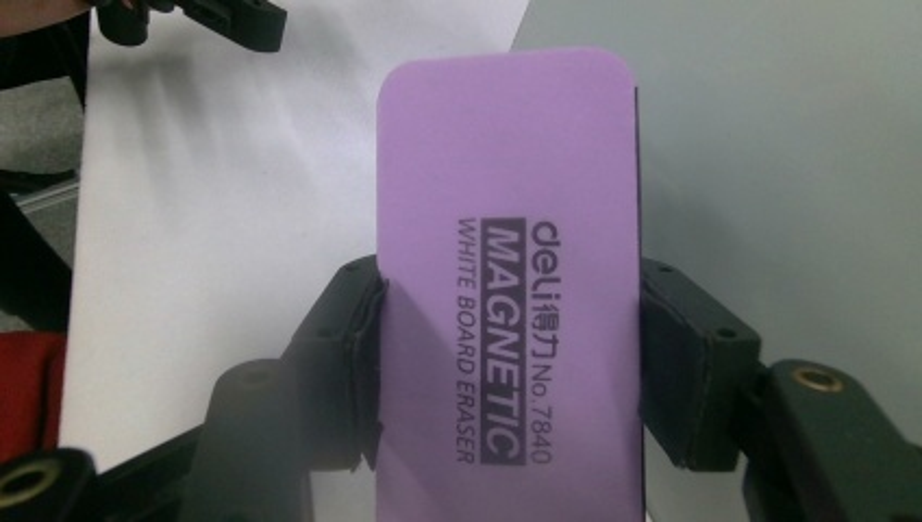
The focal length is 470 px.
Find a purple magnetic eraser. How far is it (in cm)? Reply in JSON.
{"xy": [509, 255], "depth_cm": 8.8}
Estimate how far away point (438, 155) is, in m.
0.091
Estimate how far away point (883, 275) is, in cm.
9.2
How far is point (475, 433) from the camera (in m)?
0.088
